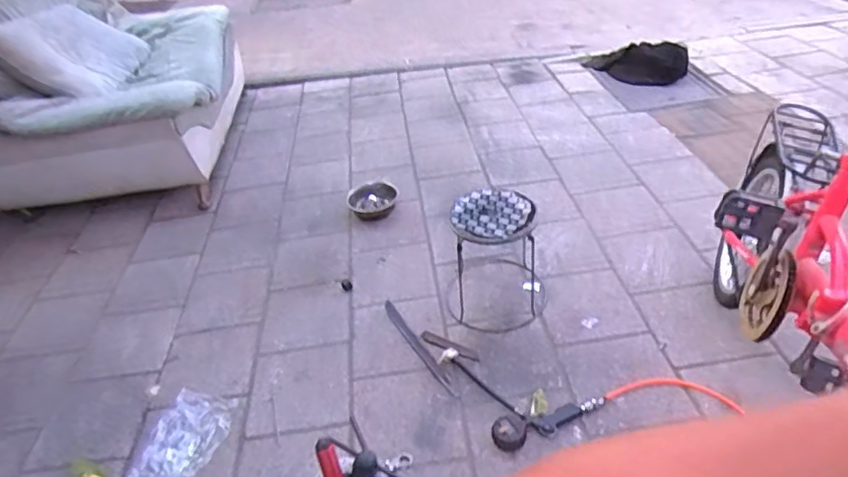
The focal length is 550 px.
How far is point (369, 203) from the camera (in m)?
1.91
